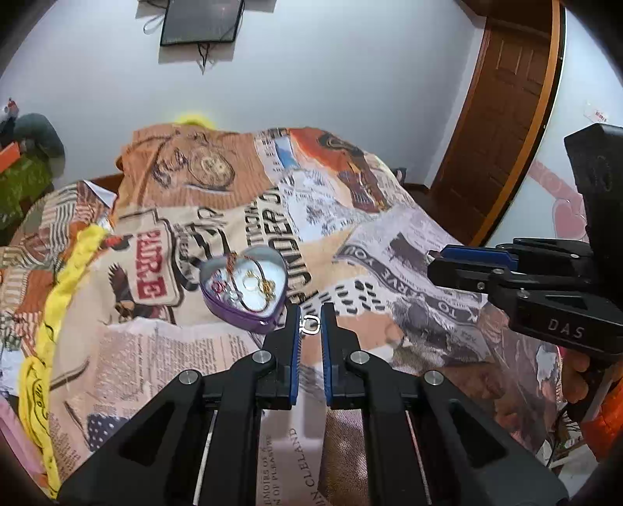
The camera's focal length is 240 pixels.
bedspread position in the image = <370, 241>
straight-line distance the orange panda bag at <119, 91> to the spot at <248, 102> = Not found
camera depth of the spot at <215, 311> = 23.3 centimetres
